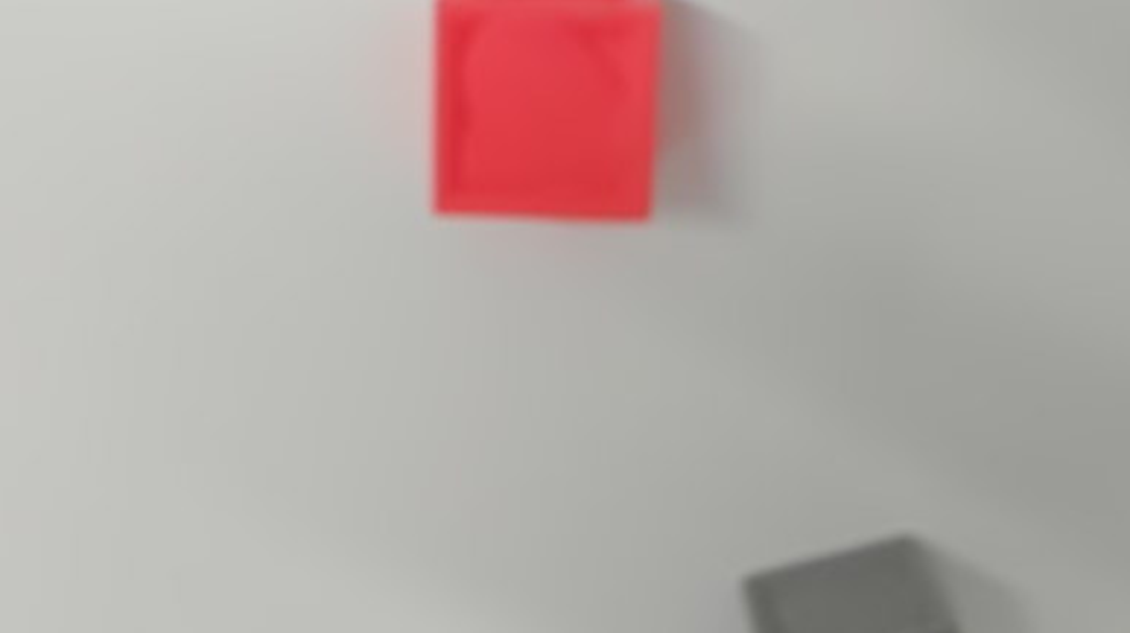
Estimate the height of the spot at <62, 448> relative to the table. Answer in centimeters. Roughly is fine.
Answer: about 0 cm
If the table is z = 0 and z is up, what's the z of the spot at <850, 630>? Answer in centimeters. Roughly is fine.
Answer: about 4 cm
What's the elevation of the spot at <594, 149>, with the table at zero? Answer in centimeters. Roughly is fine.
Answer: about 5 cm
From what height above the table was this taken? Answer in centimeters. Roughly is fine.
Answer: about 41 cm
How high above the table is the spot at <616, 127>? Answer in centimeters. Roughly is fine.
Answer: about 5 cm
